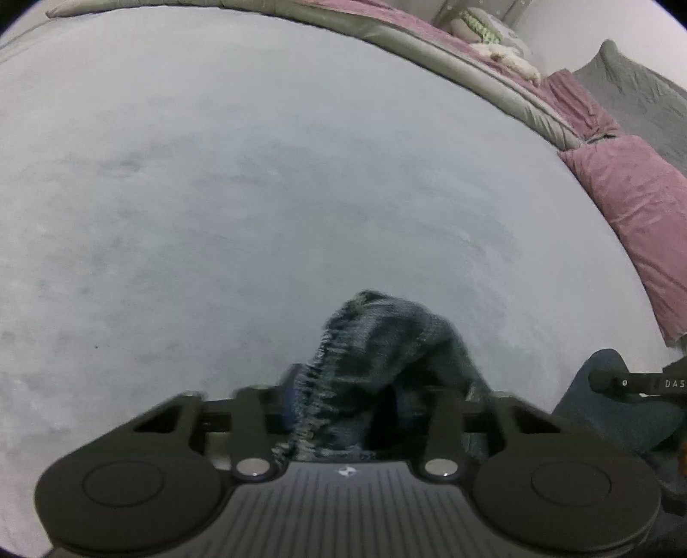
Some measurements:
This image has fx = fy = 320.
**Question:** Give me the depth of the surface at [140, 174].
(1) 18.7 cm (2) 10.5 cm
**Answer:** 1

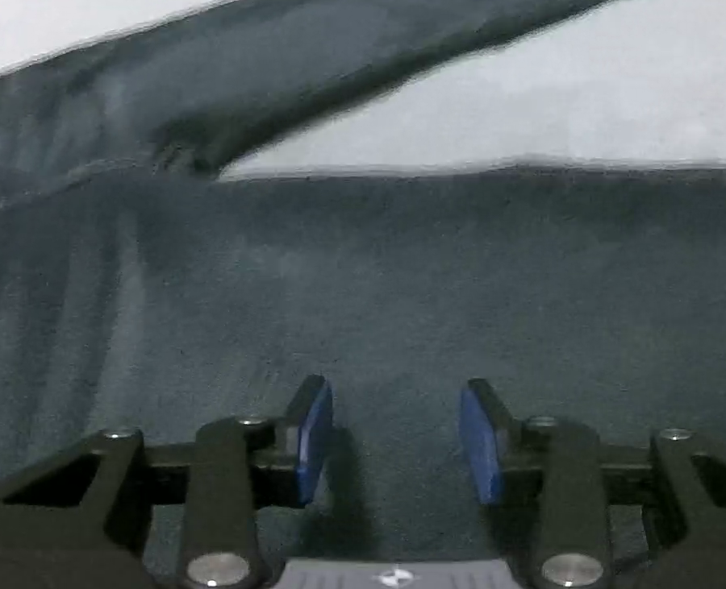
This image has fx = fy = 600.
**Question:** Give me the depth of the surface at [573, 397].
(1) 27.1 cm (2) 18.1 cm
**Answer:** 2

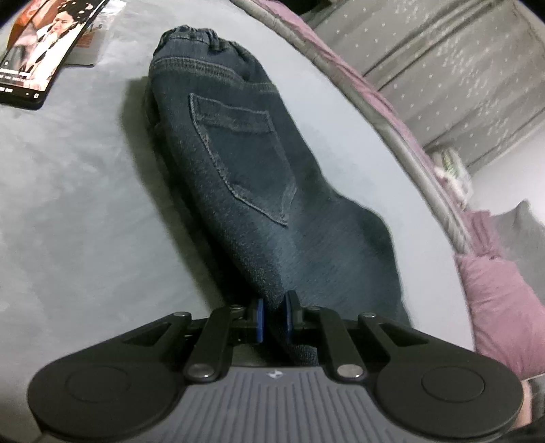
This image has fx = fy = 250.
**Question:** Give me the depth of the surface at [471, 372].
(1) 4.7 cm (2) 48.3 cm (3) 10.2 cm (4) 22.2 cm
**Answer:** 1

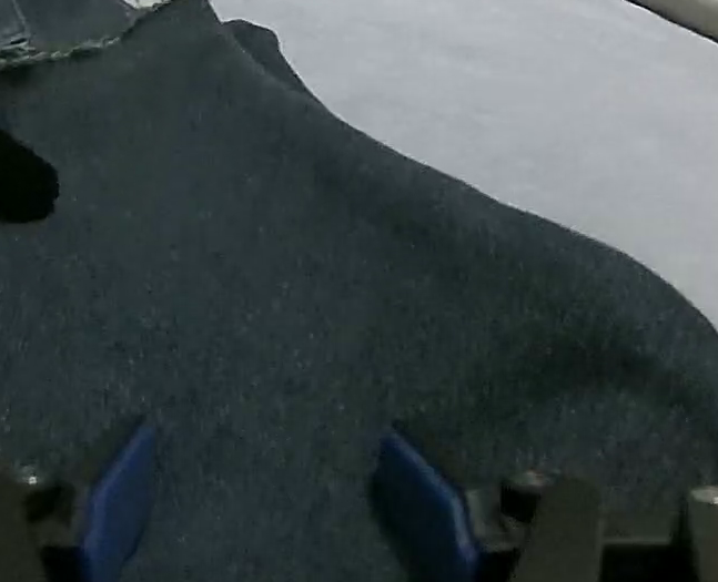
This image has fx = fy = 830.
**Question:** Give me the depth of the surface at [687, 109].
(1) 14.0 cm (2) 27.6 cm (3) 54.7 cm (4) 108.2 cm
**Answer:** 3

